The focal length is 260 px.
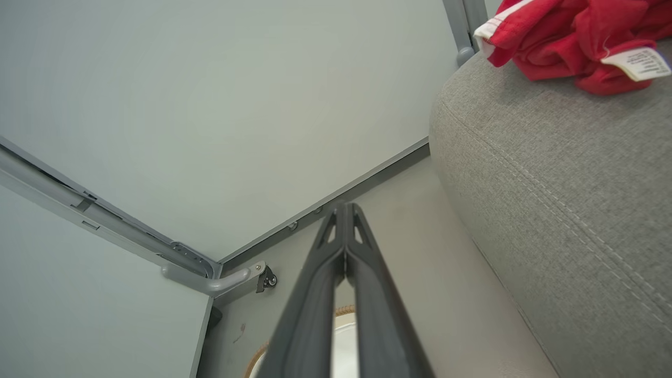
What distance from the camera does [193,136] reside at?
24.11 inches

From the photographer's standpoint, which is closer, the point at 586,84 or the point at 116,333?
the point at 586,84

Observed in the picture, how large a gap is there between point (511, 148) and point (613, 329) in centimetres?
14.6

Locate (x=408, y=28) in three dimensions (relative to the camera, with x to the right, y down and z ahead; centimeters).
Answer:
(15.4, -33.6, 53.1)

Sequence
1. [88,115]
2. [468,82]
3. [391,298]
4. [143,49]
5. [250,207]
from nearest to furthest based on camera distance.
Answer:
1. [391,298]
2. [468,82]
3. [143,49]
4. [88,115]
5. [250,207]

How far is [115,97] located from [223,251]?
53.7 centimetres

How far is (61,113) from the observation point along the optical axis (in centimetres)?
53.2

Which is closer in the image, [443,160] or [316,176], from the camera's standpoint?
[443,160]

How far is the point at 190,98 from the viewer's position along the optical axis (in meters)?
0.56

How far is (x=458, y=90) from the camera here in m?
0.32

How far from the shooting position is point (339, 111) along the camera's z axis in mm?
622

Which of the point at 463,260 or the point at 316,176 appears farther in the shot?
the point at 316,176

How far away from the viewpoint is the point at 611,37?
0.15 m

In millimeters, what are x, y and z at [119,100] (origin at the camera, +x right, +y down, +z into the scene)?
(-465, -192, 538)

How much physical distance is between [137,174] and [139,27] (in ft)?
1.17

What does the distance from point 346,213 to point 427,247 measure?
535 millimetres

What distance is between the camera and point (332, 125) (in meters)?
0.64

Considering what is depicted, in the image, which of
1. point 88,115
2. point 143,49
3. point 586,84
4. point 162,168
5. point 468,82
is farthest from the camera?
point 162,168

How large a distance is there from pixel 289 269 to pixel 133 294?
0.39 meters

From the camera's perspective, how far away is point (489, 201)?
0.25 meters

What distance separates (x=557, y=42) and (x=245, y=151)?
0.62 m

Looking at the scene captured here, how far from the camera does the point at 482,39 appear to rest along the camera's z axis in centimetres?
21.1

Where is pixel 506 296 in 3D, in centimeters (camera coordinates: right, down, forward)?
(29.5, 18.5, 43.4)
